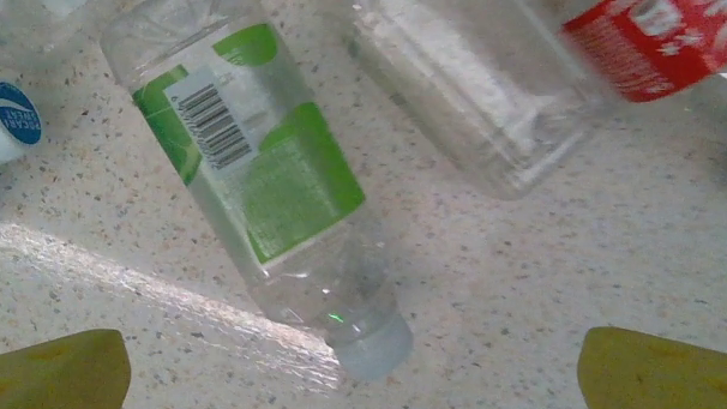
The green-label bottle at (265, 161) lies roughly 3.1 in from the fingertips.
Only counting the approach direction, the red-label bottle at (655, 5) is forward of the fingertip plane by 3.9 in.
Centering the claw on the red-label bottle at (655, 5) means moving it 4.1 in right and 2.2 in up.
